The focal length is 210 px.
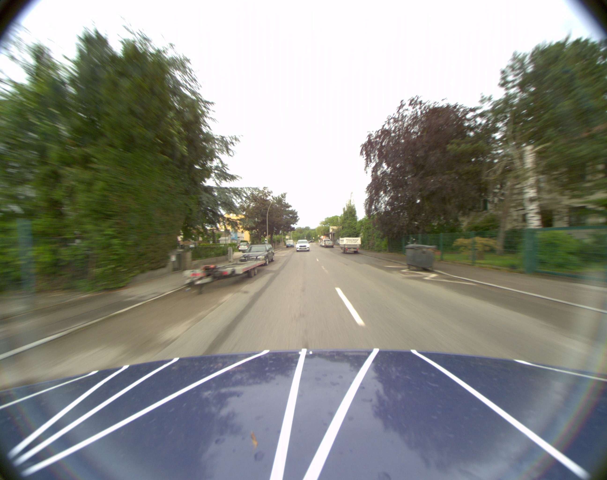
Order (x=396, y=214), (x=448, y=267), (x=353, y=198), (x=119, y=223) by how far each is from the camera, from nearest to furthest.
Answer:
(x=119, y=223) → (x=448, y=267) → (x=396, y=214) → (x=353, y=198)

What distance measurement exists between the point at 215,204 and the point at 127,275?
6429 millimetres

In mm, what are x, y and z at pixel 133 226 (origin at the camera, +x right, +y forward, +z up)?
(-5999, 7481, 569)

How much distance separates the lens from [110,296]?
694cm

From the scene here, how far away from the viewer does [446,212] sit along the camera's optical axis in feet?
51.4

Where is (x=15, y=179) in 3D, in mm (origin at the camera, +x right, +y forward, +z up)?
(-9534, 7021, 2054)

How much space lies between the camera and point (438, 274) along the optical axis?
980 cm

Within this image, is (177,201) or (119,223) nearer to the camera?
(119,223)

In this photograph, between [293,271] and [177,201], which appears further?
[293,271]

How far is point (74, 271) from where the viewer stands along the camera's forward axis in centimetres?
738

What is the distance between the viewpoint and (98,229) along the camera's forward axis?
22.6ft

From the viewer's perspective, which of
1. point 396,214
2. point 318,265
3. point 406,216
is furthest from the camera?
point 396,214

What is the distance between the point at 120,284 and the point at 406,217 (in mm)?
18102

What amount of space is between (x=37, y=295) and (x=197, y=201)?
6.71 meters

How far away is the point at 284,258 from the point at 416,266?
12.1 m

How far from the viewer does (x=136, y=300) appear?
651 cm

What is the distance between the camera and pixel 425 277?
367 inches

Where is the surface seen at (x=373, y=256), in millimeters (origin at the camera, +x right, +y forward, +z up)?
(6193, 19097, -1278)

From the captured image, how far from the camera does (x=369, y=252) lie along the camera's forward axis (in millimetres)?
24741

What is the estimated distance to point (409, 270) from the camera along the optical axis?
36.3 feet

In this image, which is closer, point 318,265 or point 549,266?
point 549,266

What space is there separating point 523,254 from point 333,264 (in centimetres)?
911

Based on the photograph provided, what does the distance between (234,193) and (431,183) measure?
12.9 metres
